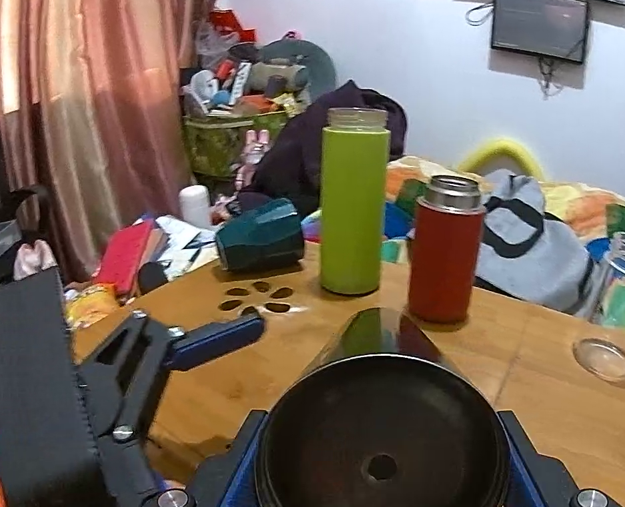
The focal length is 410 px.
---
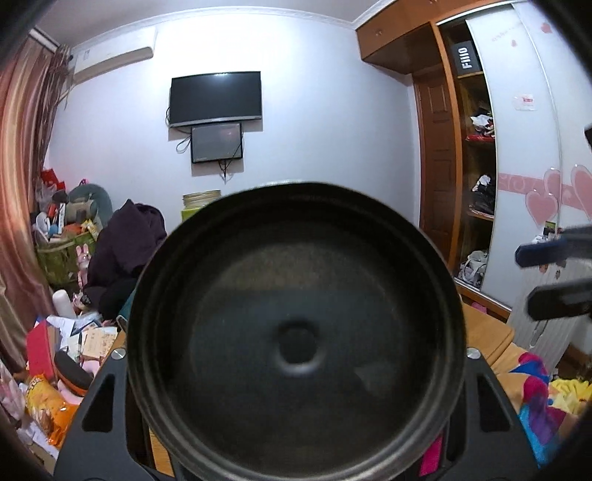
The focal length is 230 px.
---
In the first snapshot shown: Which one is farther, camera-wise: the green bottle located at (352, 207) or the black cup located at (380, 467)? The green bottle.
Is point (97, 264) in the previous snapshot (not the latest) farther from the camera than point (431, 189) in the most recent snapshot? No.
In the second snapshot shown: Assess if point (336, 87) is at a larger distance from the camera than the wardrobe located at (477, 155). Yes.
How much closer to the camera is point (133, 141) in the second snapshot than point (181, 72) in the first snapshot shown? 64.0 centimeters.
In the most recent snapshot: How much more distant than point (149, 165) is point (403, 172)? ~77.1 centimeters.
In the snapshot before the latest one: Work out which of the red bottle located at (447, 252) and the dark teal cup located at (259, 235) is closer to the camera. The red bottle.
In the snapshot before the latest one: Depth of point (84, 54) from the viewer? ~141.9 centimeters.
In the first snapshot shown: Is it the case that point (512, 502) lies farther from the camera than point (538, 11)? No.
